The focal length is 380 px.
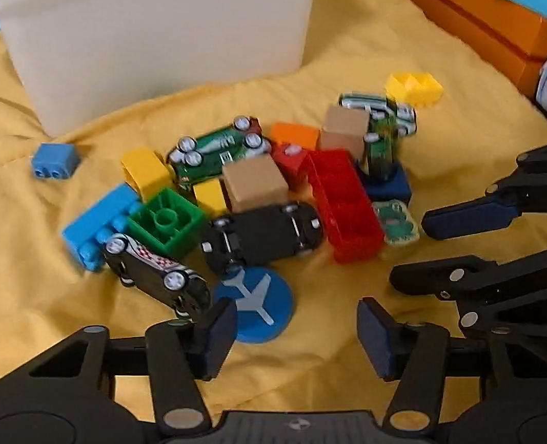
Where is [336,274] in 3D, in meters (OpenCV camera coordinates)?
(0.030, 0.026, 0.184)

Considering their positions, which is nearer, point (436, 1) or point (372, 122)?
point (372, 122)

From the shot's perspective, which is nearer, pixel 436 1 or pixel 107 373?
pixel 107 373

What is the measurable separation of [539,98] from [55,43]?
44.4cm

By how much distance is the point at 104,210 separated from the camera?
182mm

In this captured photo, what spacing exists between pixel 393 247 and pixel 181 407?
15.1 centimetres

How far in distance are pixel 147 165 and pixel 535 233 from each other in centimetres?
23.5

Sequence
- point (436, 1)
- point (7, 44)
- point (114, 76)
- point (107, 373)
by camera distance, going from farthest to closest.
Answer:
1. point (436, 1)
2. point (114, 76)
3. point (7, 44)
4. point (107, 373)

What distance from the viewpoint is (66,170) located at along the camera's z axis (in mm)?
220

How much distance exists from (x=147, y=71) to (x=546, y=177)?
0.837ft

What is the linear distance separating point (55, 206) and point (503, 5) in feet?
1.449

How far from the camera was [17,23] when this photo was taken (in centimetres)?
17.4

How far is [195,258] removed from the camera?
0.594 ft

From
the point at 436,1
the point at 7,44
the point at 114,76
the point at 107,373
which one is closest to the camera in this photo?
the point at 107,373

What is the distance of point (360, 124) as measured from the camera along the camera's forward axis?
0.226 meters

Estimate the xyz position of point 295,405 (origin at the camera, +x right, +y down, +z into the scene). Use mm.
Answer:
(8, 75, 144)

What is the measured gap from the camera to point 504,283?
0.107 m

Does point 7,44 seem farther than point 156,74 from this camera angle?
No

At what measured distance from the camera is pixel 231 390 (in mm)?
148

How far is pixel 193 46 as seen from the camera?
0.830 feet

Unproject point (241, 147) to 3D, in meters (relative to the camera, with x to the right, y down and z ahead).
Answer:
(-0.018, -0.042, 0.213)

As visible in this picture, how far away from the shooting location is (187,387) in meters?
0.071

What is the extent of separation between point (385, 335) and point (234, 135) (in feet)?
0.503
